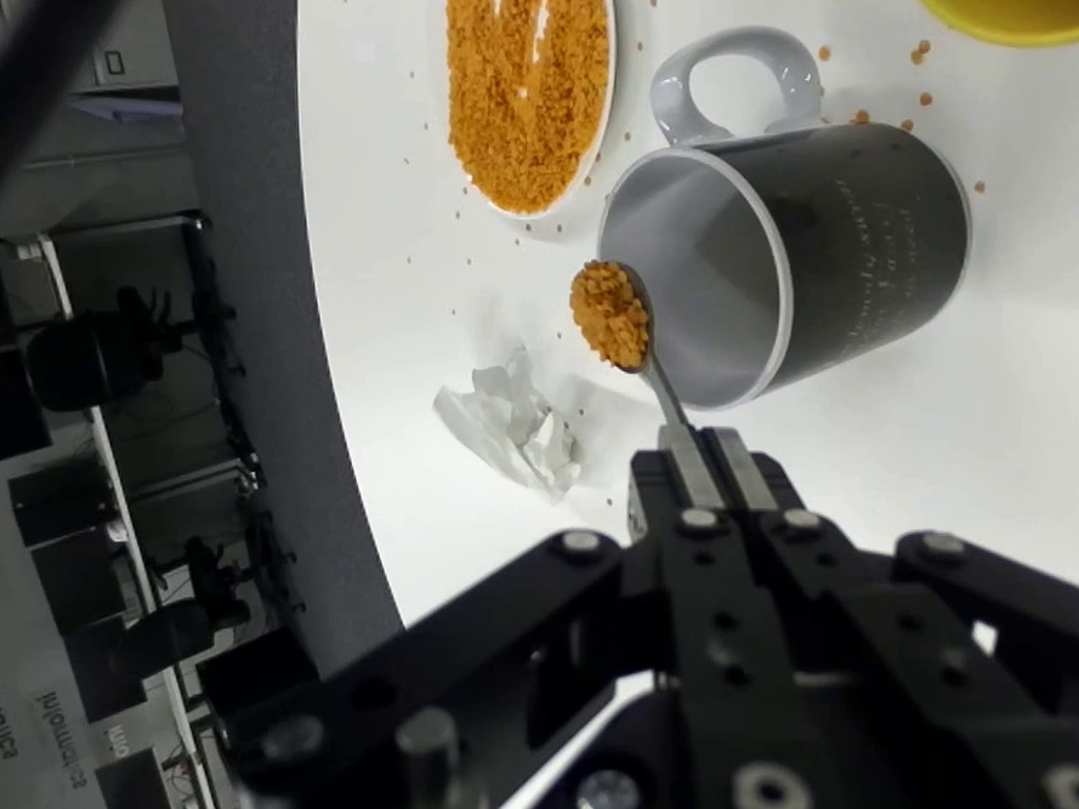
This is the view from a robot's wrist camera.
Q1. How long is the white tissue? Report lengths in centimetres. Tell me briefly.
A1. 9.3 cm, roughly.

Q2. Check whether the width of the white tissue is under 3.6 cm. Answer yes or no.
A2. No

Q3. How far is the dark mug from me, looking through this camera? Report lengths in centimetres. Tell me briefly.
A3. Roughly 24.1 cm.

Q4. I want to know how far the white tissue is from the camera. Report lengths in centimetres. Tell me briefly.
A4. 55.4 cm or so.

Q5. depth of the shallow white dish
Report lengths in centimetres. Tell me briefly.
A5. The camera is 55.9 cm from the shallow white dish.

